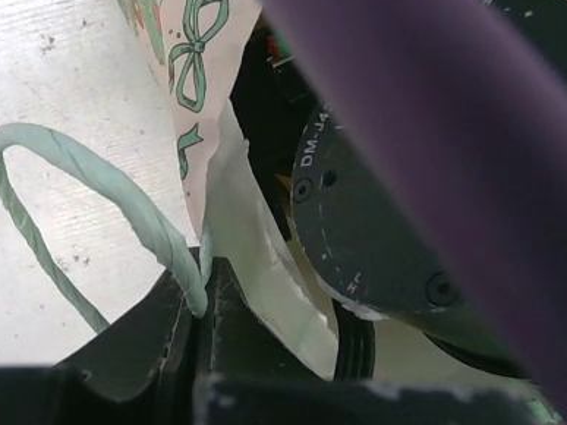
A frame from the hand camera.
- For this image, determine the depth of the surface at x=422, y=311. I need it in centimeters. No need to be exact.
- The depth is 10 centimetres.
- Depth estimate for the surface at x=106, y=342, please. I need it in centimeters. No need to be exact.
- About 9 centimetres.
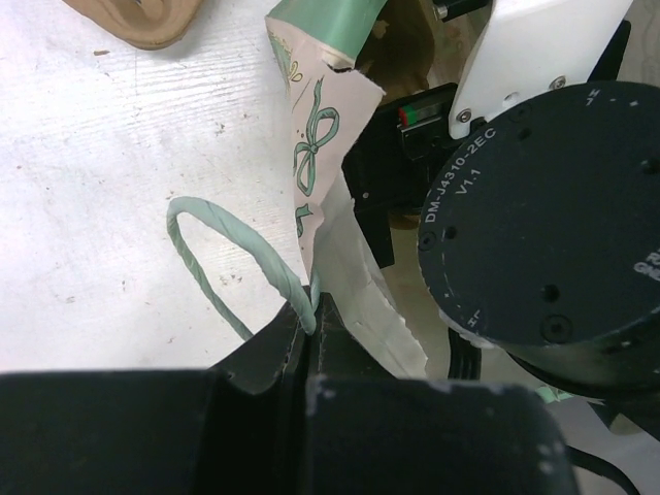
- For this image, determine the depth of the surface at x=562, y=173. I need it in centimeters. No need to be exact.
- The depth is 8 centimetres.
- Depth estimate for the surface at x=158, y=187, please. I need it in centimeters. No need to be exact.
- About 38 centimetres.
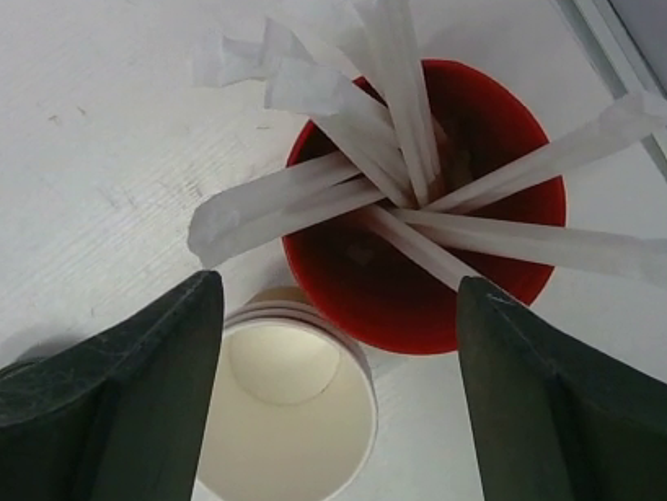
- For this image, determine the depth of the surface at x=307, y=447. I need it in centimeters. No need to be exact.
- The depth is 32 centimetres.
- Depth estimate for the surface at x=364, y=18, please. I need it in centimeters. No need to be exact.
- About 17 centimetres.
